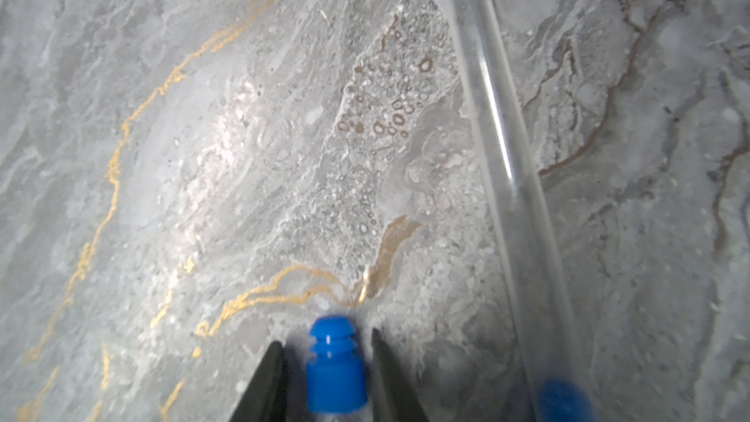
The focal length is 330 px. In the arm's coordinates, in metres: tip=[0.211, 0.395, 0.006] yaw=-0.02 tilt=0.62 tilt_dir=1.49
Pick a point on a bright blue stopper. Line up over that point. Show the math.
Bright blue stopper: pixel (335, 377)
Spot straight below the gripper: (335, 364)
Error right in the picture ≈ -0.001 m
Error up in the picture ≈ 0.000 m
Picture right, in the arm's axes = (cos(yaw), sin(yaw)) = (cos(-0.02), sin(-0.02)) = (1.000, -0.020)
Picture up, in the arm's axes = (-sin(yaw), cos(yaw)) = (0.020, 1.000)
Move = error right × picture right + error up × picture up = -0.001 × (1.000, -0.020) + 0.000 × (0.020, 1.000) = (-0.001, 0.000) m
Target = tip + move = (0.211, 0.395) + (-0.001, 0.000) = (0.210, 0.395) m
Distance to move = √((-0.001)² + 0.000²) = 0.001 m
Lined up before moving (within 0.02 m)? 0.001 < 0.02, so yes
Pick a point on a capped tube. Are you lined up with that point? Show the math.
Capped tube: pixel (502, 144)
Spot straight below the gripper: (335, 364)
Error right in the picture ≈ 0.053 m
Error up in the picture ≈ 0.062 m
Picture right, in the arm's axes = (cos(yaw), sin(yaw)) = (cos(-0.02), sin(-0.02)) = (1.000, -0.020)
Picture up, in the arm's axes = (-sin(yaw), cos(yaw)) = (0.020, 1.000)
Move = error right × picture right + error up × picture up = 0.053 × (1.000, -0.020) + 0.062 × (0.020, 1.000) = (0.054, 0.061) m
Target = tip + move = (0.211, 0.395) + (0.054, 0.061) = (0.265, 0.456) m
Distance to move = √(0.054² + 0.061²) = 0.081 m
Lined up (within 0.02 m)? 0.081 ≥ 0.02, so no
